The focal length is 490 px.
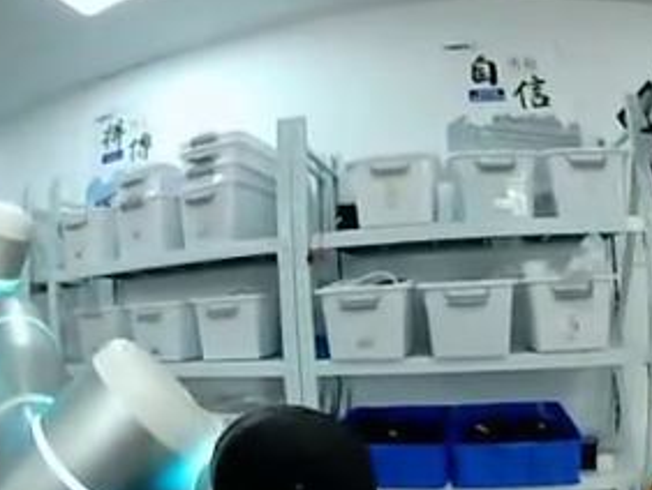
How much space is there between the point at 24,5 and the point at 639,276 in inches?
117.34

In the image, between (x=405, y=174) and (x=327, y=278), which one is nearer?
(x=405, y=174)

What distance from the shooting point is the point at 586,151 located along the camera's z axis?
1396 millimetres

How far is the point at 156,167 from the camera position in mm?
1882

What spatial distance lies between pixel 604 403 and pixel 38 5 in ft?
10.426

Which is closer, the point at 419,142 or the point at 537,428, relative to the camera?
the point at 537,428

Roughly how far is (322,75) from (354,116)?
29.3cm

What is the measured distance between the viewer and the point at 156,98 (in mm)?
2561

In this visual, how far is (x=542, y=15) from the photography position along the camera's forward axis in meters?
2.038

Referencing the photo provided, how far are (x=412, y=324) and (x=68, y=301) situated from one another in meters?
1.804

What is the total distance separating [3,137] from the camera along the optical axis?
2.967 metres

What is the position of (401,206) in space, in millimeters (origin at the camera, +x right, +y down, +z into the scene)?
(237, -125, 1551)

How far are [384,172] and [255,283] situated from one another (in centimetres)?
86.8

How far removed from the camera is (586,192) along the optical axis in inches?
54.92

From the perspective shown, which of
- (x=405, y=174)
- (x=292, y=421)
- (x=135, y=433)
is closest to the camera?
(x=292, y=421)

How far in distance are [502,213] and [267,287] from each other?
107.5 centimetres

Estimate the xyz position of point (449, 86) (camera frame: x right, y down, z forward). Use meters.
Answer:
(0.539, -0.741, 2.107)

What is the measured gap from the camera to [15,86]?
2.552 meters

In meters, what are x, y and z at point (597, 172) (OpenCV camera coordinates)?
(0.850, -0.267, 1.381)

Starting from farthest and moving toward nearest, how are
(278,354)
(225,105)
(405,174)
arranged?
(225,105) → (278,354) → (405,174)

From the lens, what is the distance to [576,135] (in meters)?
1.918

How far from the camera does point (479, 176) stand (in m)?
1.518
